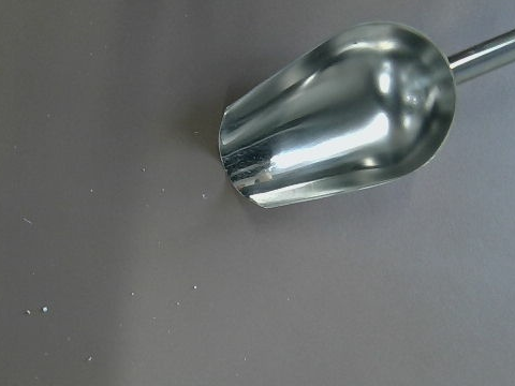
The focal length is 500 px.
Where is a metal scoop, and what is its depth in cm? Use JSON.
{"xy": [339, 119], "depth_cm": 31.5}
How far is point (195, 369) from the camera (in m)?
0.345
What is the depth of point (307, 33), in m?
0.339
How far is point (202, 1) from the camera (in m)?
0.333
